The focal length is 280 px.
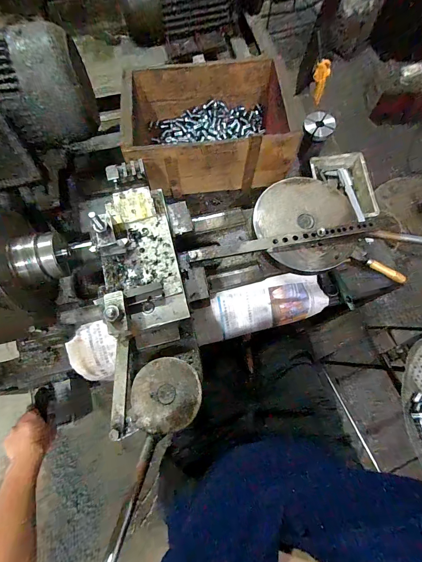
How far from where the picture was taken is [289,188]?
1.773 feet

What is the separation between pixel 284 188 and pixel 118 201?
0.310 metres

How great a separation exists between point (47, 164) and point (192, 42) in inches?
20.26

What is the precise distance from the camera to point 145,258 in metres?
0.436

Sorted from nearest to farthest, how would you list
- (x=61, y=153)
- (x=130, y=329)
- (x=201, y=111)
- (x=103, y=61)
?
(x=130, y=329) < (x=61, y=153) < (x=201, y=111) < (x=103, y=61)

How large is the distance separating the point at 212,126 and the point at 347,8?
1.998 metres

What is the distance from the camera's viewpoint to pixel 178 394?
1.313 feet

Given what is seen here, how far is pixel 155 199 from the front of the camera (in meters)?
0.529

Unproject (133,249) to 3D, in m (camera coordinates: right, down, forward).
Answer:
(-0.120, -0.049, 0.441)

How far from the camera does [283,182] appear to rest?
21.58 inches

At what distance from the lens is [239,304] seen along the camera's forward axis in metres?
0.587

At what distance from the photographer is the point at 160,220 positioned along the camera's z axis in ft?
1.507

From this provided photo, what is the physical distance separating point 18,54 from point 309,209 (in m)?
0.561

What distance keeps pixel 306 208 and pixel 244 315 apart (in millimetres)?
241

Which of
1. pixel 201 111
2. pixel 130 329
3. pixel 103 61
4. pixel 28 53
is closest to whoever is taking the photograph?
pixel 130 329

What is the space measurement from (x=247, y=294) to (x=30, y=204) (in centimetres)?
49.0

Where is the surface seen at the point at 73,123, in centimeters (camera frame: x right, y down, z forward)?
(-26.4, -30.2, 54.4)

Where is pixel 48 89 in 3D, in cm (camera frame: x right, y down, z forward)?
(-28.6, -33.7, 49.9)

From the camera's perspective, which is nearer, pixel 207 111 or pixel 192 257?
pixel 192 257

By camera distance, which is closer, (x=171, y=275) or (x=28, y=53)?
(x=171, y=275)

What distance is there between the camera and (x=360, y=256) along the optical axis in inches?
24.56

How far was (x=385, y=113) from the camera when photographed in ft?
5.706

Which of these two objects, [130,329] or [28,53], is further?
[28,53]
